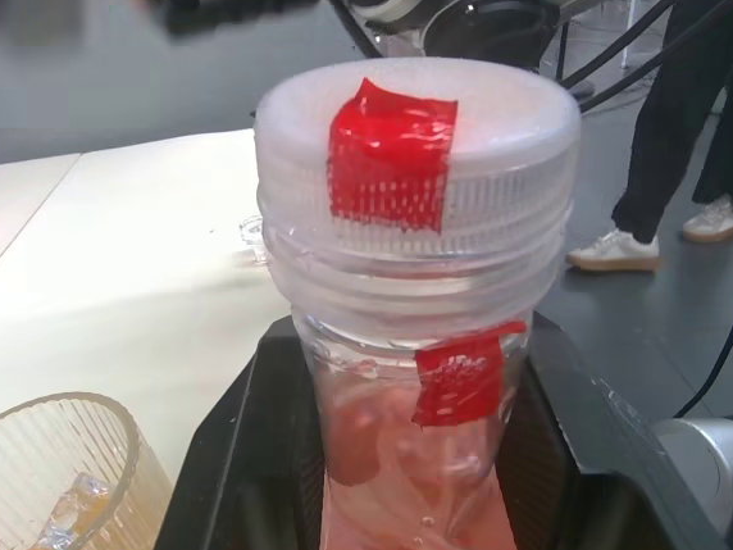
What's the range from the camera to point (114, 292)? Approx. 36.9 centimeters.
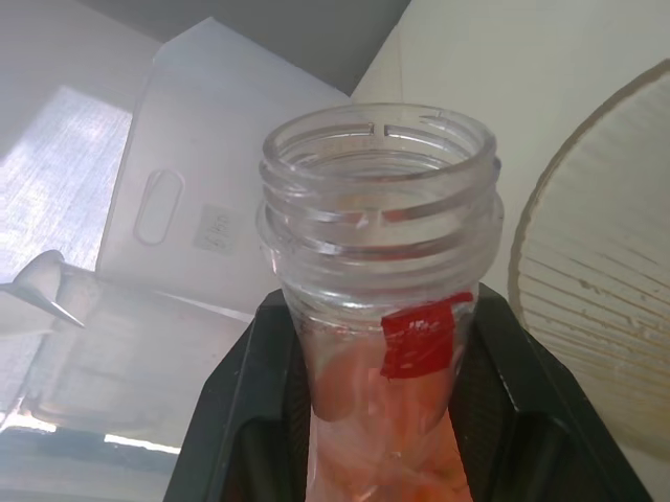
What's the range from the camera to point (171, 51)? Approx. 32.7 centimeters.
